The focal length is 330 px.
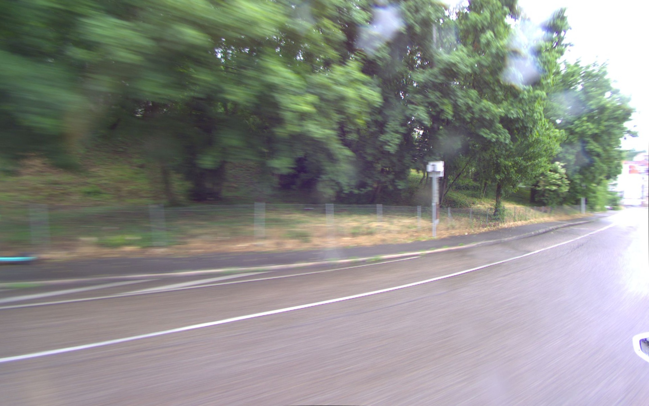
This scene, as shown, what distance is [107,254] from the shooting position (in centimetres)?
797

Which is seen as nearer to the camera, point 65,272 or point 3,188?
point 65,272

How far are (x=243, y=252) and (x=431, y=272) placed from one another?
4.92m

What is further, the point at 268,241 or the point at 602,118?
the point at 602,118

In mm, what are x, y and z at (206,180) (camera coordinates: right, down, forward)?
(-4931, -983, 13550)

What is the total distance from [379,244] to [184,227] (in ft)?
20.8

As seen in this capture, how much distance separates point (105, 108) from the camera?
9298 mm

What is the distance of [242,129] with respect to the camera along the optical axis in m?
9.37

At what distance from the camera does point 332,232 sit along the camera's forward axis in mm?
11056

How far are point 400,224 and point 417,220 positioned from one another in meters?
2.16

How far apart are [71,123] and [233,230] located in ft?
15.3

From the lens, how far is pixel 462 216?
18809 millimetres

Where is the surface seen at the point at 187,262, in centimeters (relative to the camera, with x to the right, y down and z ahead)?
(-336, 132, 801)

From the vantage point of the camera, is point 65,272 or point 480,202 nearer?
point 65,272

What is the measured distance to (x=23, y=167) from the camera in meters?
7.34

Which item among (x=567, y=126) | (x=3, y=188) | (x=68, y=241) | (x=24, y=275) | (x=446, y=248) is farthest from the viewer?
(x=567, y=126)

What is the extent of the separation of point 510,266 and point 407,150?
8524mm

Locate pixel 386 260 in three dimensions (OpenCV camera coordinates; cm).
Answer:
(169, 150, 945)

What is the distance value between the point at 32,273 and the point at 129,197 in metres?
8.01

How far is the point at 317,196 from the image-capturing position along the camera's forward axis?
16264mm

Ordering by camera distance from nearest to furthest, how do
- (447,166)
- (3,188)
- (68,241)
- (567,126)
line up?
1. (68,241)
2. (3,188)
3. (447,166)
4. (567,126)

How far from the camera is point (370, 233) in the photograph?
12.4 m

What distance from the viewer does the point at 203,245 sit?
901 centimetres
